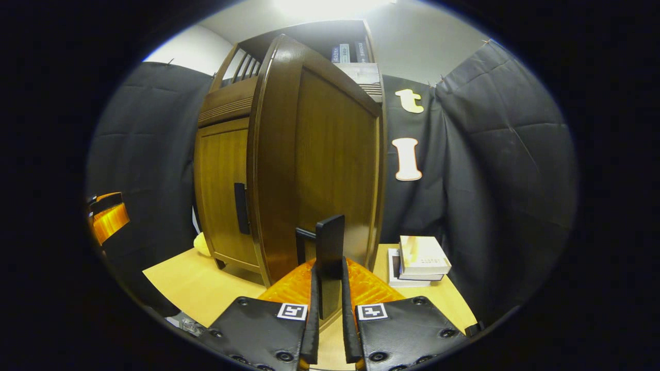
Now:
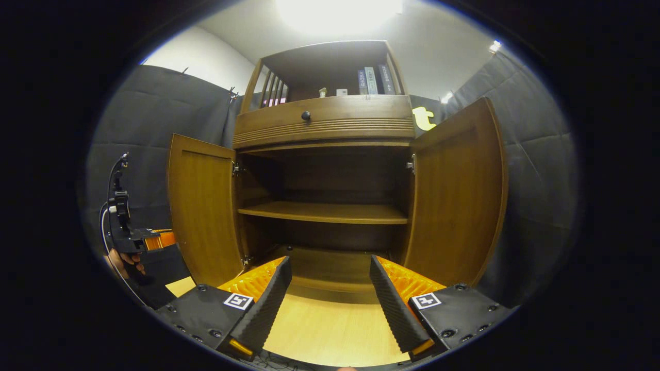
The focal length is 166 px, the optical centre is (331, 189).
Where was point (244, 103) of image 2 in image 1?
[214, 83]
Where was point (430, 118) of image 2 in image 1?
[416, 100]
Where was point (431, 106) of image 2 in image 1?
[419, 89]
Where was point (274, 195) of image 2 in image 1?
hidden
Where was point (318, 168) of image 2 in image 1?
hidden
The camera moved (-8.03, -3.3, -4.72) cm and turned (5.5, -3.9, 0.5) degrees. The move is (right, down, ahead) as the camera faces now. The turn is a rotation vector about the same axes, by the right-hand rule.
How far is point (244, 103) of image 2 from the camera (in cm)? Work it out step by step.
Match in image 1: (214, 83)
Lens distortion: too large to triangulate
Depth ≈ 48.2 cm
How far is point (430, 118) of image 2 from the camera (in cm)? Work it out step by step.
Match in image 1: (416, 100)
Lens distortion: too large to triangulate
Depth ≈ 107.4 cm
